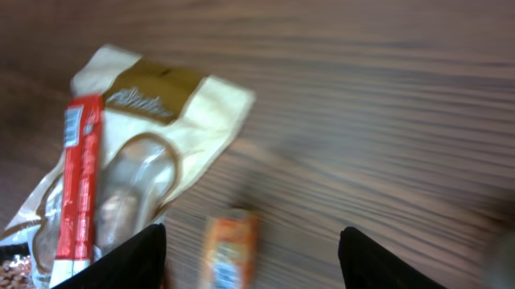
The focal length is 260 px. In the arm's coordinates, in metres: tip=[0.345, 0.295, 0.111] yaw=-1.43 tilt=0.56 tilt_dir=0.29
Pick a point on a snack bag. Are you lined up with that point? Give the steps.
Snack bag: pixel (175, 109)
Going straight down, the gripper lands at: (269, 205)
Gap right in the image ≈ -0.074 m
Gap up in the image ≈ 0.076 m
Image right, in the arm's axes = (cos(yaw), sin(yaw)) = (cos(-1.43), sin(-1.43)) = (0.140, -0.990)
Image up, in the arm's axes = (-sin(yaw), cos(yaw)) = (0.990, 0.140)
Move = gap right × image right + gap up × image up = -0.074 × (0.140, -0.990) + 0.076 × (0.990, 0.140) = (0.065, 0.084) m
Goal = tip + move = (0.345, 0.295) + (0.065, 0.084) = (0.410, 0.379) m
Distance to move = √(0.065² + 0.084²) = 0.106 m
Lined up (within 0.02 m)? 0.106 ≥ 0.02, so no
